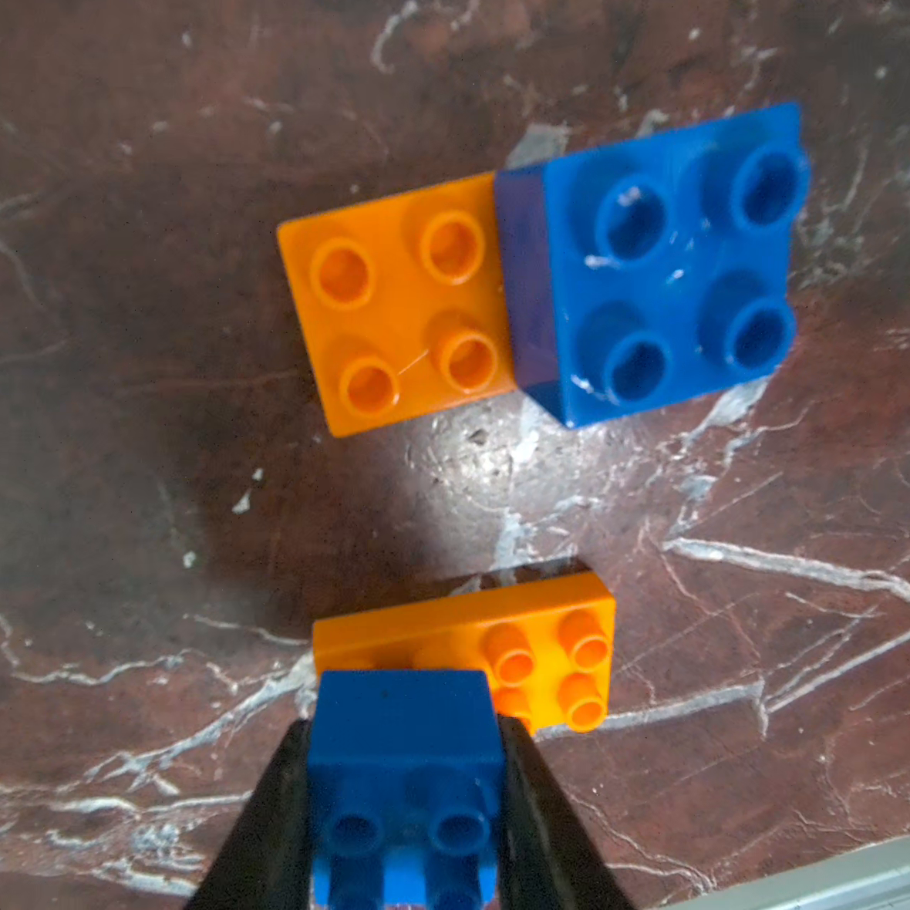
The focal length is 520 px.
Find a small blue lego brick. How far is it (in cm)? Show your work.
Location: (643, 230)
Opposite edges: (633, 140), (693, 397)
Apparent size = sqrt((693 - 633)^2 + (397 - 140)^2) = 264 px
True size ≈ 3.2 cm
Distance from the camera = focal length * true size / apparent size = 520 * 3.2 / 264 = 6.3 cm
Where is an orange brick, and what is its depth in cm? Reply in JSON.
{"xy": [396, 262], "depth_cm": 7.7}
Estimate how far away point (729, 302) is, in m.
0.065
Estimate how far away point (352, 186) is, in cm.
8.2
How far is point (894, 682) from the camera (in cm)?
14.9
